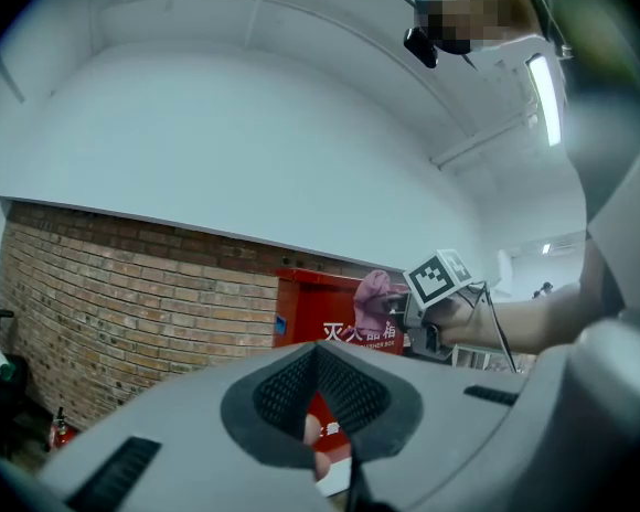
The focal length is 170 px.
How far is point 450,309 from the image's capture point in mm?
210

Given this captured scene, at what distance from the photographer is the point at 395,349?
1.317 ft

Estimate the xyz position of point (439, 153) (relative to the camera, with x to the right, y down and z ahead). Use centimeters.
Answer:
(144.3, -123.3, 159.4)

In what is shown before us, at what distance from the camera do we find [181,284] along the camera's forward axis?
1.998 feet

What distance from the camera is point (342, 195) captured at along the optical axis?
92.3 cm

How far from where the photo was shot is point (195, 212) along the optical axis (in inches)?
23.02

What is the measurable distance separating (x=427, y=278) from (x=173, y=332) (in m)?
0.924

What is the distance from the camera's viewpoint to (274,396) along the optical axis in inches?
2.56

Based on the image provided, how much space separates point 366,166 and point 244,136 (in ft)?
2.597

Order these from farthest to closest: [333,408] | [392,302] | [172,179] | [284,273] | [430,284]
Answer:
[172,179]
[284,273]
[392,302]
[430,284]
[333,408]

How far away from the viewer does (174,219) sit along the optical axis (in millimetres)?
542

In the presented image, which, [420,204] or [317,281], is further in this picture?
[420,204]

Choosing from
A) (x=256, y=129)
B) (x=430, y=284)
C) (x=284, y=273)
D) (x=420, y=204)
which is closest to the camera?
(x=430, y=284)

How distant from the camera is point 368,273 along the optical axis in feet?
3.506

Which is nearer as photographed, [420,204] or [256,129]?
[256,129]

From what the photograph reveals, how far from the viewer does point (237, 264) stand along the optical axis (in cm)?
73.6

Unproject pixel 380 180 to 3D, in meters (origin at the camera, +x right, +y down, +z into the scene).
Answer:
(0.427, -0.537, 1.098)

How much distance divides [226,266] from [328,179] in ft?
2.310

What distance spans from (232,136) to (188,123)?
0.258 metres

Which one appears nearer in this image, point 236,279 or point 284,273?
point 284,273

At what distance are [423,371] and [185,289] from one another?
85.2cm

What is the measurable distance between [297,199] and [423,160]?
1.602 meters

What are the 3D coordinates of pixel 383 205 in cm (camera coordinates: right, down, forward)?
(42.6, -33.8, 106.5)
